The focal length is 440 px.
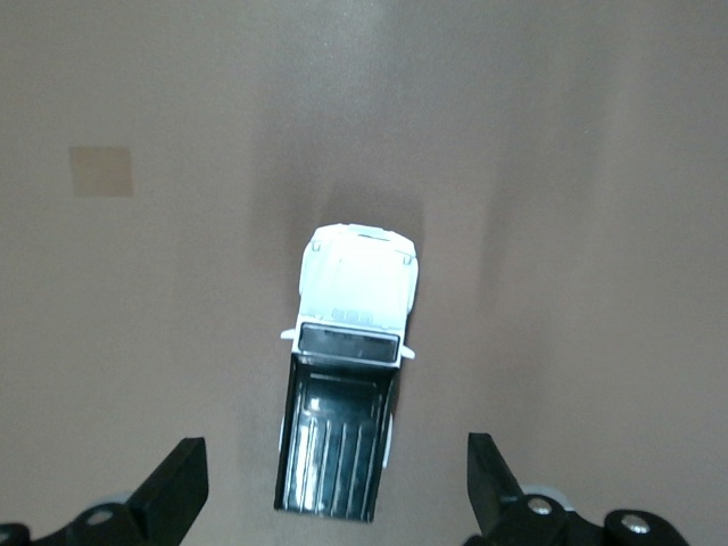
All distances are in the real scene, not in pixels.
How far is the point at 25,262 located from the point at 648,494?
13.41 inches

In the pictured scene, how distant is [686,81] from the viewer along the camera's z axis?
0.645 ft

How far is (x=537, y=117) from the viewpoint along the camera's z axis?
0.20 metres

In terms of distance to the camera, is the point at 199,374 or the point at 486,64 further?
the point at 199,374

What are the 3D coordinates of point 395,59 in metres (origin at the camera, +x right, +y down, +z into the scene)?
(0.013, -0.099, 0.198)

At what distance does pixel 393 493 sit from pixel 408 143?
17.9 cm

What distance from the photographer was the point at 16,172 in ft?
0.69

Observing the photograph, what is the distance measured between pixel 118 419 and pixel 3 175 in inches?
5.22

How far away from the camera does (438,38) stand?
0.20m

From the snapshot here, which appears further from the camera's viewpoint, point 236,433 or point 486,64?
point 236,433

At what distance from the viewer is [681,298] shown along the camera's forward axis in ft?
0.70

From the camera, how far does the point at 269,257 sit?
215 mm

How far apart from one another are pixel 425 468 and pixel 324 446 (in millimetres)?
76

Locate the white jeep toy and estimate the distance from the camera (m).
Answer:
[353, 375], 0.179 m

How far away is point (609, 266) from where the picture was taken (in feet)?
0.69

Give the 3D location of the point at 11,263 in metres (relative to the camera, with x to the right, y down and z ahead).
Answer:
(-0.177, -0.007, 0.217)

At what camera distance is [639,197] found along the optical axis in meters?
0.20

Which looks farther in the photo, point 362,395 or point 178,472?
point 362,395
